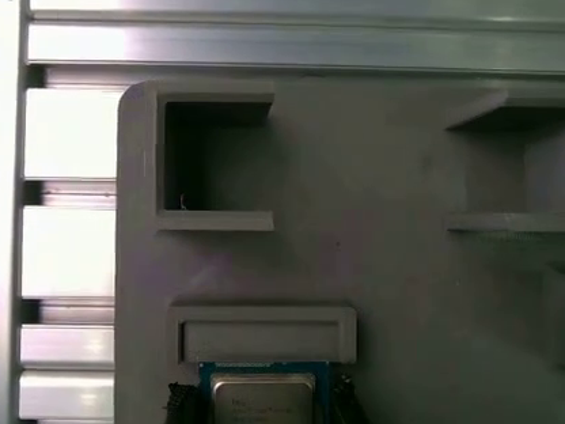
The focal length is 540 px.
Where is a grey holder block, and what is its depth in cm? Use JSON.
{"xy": [548, 166], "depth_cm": 16.3}
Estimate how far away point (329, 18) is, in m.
0.19
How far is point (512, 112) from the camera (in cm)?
15.0
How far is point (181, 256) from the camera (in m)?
0.17
